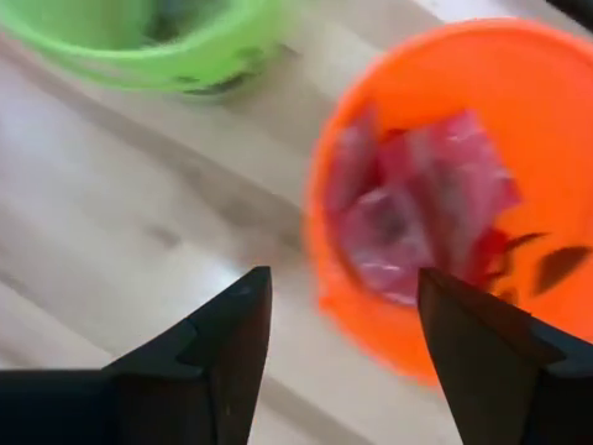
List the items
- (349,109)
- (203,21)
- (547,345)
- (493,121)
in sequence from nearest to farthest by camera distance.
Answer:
(547,345), (349,109), (493,121), (203,21)

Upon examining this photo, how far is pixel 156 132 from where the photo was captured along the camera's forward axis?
0.27 metres

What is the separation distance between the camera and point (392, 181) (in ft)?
0.80

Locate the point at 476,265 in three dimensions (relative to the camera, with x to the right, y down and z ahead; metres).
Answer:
(0.110, 0.026, 0.241)

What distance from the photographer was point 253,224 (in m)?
0.27

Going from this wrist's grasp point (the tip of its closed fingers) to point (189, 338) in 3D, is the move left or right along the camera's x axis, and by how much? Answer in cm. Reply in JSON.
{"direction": "left", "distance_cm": 3.4}

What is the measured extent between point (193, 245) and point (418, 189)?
14.9 centimetres

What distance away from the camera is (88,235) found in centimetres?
27.1

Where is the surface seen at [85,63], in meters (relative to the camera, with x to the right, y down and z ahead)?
(-0.083, -0.062, 0.161)

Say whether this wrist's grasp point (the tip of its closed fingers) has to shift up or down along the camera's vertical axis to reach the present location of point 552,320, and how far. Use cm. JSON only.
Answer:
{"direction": "down", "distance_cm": 2.8}

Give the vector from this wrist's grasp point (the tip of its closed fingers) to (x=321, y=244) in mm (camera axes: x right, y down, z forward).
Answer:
(-6, -10, 45)

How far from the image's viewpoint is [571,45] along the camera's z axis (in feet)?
0.50

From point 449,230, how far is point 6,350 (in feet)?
0.97

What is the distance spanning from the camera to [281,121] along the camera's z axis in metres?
0.27

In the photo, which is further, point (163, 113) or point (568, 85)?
point (163, 113)

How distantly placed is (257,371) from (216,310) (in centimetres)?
2.0

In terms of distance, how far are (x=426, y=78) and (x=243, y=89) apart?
0.424 ft

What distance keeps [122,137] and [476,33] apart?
22.0cm

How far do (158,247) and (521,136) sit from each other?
22.8cm

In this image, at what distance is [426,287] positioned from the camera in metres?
0.10

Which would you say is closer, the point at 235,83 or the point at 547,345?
the point at 547,345

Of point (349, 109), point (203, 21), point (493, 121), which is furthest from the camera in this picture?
point (203, 21)

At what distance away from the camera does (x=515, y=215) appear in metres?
0.24

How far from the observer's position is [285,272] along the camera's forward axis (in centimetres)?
26.9

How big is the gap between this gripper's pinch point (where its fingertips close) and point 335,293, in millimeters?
48

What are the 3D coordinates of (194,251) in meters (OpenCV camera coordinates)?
(-0.067, 0.019, 0.270)

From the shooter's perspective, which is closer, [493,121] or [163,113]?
[493,121]
